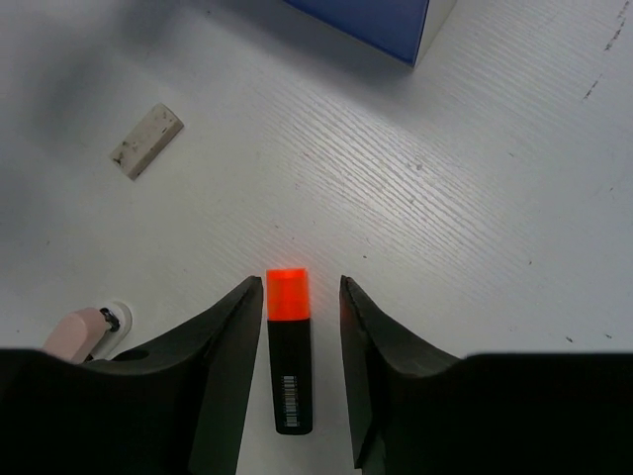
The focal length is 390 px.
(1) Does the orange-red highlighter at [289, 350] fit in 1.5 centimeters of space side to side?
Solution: No.
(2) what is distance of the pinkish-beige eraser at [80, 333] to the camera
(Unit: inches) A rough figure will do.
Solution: 9 inches.
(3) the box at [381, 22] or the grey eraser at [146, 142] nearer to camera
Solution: The box.
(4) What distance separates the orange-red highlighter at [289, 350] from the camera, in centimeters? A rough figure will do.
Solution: 24 centimeters.
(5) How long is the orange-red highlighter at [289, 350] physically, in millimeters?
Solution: 104 millimeters.
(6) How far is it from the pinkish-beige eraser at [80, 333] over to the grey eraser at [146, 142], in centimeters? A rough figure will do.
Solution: 13 centimeters.
